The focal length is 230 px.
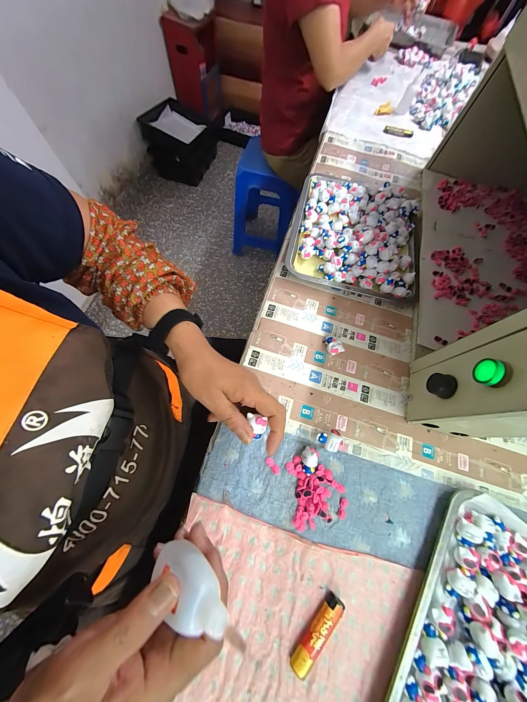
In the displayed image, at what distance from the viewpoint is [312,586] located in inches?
10.94

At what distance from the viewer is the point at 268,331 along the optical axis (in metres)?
0.400

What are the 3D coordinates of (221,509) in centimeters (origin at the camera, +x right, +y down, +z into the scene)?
(-5.5, 21.1, 30.2)

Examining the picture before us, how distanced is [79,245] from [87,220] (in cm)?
3.2

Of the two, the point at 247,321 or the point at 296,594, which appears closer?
the point at 296,594

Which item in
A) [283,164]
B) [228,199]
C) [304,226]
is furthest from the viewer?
[228,199]

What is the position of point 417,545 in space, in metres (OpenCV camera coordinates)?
(0.204, 0.258, 0.301)

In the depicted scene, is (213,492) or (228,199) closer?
(213,492)

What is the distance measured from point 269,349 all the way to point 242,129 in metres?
2.614

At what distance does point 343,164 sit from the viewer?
24.07 inches

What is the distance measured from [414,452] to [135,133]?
2.159 meters

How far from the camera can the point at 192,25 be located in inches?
60.85

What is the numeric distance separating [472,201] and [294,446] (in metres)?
0.735

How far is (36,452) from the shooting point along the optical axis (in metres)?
0.183

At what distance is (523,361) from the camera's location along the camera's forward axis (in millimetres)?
223

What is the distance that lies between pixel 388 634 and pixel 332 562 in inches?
3.64

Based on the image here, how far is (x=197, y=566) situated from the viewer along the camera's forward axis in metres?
0.178

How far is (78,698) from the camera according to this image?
0.446ft

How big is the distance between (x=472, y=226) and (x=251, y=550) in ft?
2.556

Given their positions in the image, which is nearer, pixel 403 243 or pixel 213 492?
pixel 213 492

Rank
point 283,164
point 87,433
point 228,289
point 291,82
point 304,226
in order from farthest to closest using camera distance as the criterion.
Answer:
point 228,289 > point 283,164 > point 291,82 > point 304,226 > point 87,433

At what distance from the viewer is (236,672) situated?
24.7 centimetres

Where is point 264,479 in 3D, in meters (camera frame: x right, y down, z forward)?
(0.001, 0.180, 0.317)
